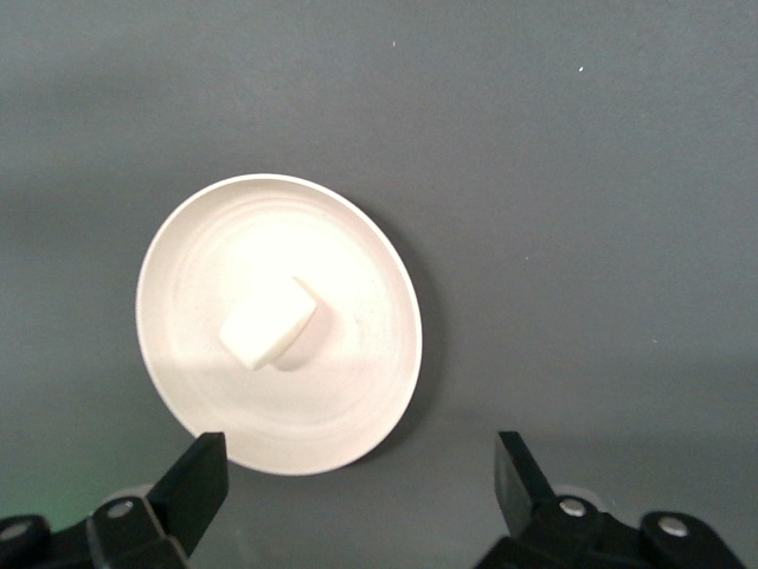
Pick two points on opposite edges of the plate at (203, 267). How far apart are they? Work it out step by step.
True size ≈ 19.5 cm
Edges: (153, 240), (406, 407)
Size in the image = √((406 - 153)² + (407 - 240)²) = 303 px
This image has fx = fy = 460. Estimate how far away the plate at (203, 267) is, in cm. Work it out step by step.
Distance = focal length × true size / size in the image = 460 × 19.5 / 303 = 29.6 cm
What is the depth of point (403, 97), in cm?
27.8
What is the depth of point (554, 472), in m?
0.295
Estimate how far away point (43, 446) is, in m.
0.382
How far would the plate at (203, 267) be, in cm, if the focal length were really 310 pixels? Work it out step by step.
Distance = focal length × true size / size in the image = 310 × 19.5 / 303 = 20.0 cm
